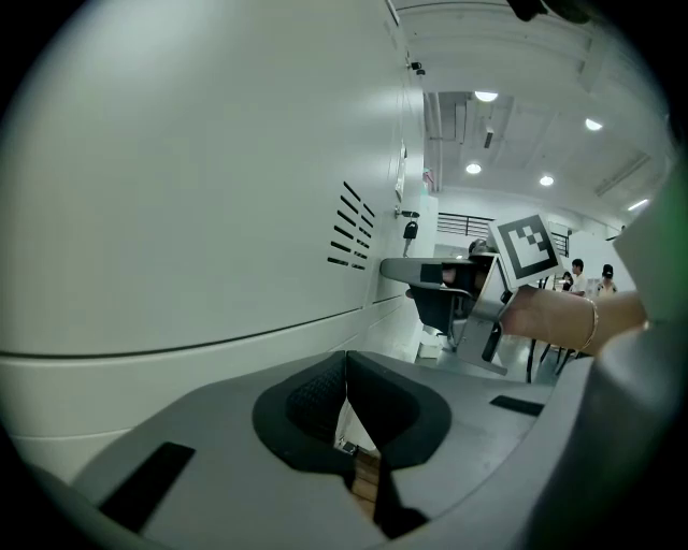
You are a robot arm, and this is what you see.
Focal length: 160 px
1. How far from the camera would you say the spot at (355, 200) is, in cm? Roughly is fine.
13
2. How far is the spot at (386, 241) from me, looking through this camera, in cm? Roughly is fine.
22
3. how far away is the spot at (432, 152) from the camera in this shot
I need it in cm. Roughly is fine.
415
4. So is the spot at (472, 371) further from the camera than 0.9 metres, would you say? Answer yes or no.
yes
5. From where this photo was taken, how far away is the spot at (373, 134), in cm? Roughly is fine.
13
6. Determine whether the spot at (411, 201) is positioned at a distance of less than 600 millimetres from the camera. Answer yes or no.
yes
